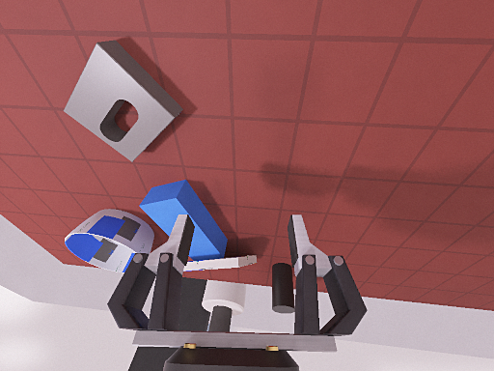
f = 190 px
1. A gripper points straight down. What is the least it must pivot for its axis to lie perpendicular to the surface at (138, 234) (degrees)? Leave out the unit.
80
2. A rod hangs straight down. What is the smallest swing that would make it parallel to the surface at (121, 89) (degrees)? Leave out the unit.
90
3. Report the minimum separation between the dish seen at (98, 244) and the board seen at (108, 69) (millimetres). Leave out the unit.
102
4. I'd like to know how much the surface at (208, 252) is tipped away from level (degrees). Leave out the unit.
0
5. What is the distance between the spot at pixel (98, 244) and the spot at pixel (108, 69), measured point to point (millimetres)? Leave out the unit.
252
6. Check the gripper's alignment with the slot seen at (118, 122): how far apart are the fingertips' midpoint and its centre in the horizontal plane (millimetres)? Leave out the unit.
107
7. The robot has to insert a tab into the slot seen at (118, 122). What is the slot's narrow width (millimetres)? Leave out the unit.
17
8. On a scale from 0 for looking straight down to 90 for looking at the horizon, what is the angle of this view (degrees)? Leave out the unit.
41
